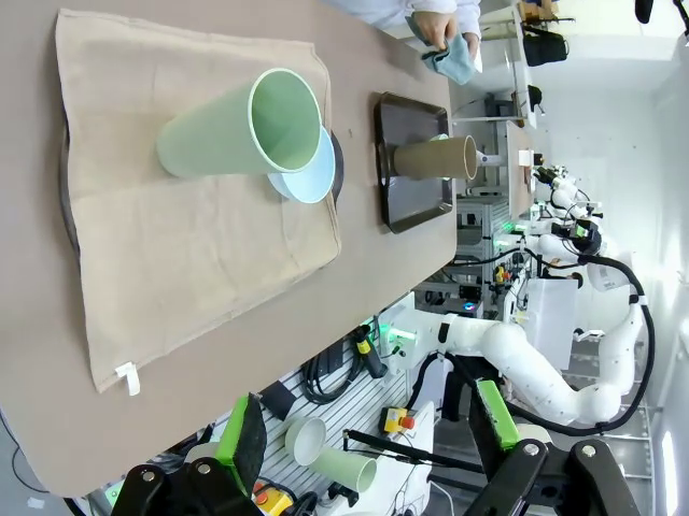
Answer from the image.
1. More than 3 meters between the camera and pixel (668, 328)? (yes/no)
yes
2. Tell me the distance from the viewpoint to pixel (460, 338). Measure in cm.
It's roughly 103.5 centimeters from the lens.
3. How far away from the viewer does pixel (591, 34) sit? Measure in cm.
The depth is 301.7 centimeters.
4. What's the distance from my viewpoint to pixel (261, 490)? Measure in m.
Maybe 0.682 meters.
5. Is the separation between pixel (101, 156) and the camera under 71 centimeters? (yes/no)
yes
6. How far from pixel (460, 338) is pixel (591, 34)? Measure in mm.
Around 4019 millimeters, point to point.
